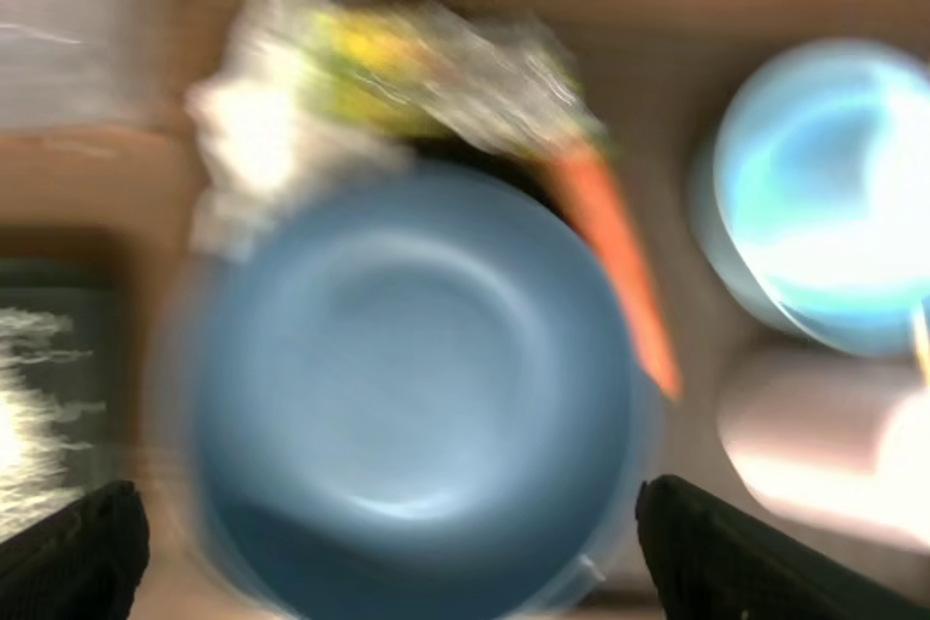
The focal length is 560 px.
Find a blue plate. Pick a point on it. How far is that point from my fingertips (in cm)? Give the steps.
Where the fingertips would meet: pixel (383, 509), depth ≈ 9.5 cm
Blue plate: pixel (415, 440), depth ≈ 27.4 cm
Ahead = object depth - fingertip depth = 27.4 - 9.5 = 17.9 cm
Right of the fingertips ≈ 1.4 cm
Down from the fingertips ≈ 2.9 cm
Distance = √(ahead² + right² + down²) = √(17.9² + 1.4² + 2.9²) = 18.2 cm
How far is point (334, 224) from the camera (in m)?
0.264
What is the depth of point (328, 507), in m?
0.269
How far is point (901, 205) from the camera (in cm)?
19.9
